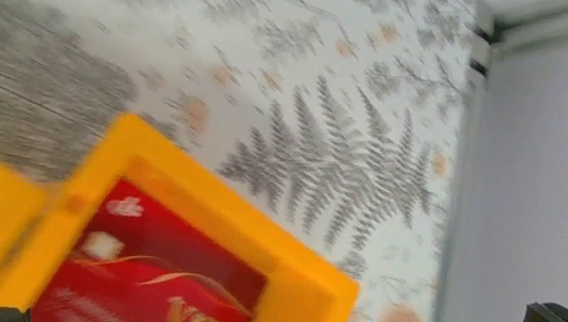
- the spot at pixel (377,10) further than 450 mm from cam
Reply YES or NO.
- NO
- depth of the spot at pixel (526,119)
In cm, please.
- 41.6 cm
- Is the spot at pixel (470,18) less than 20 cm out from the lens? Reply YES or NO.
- NO
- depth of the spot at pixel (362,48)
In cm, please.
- 33.4 cm
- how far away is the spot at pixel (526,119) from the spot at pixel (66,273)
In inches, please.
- 14.1 in
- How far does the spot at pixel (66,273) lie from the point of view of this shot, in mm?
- 197 mm
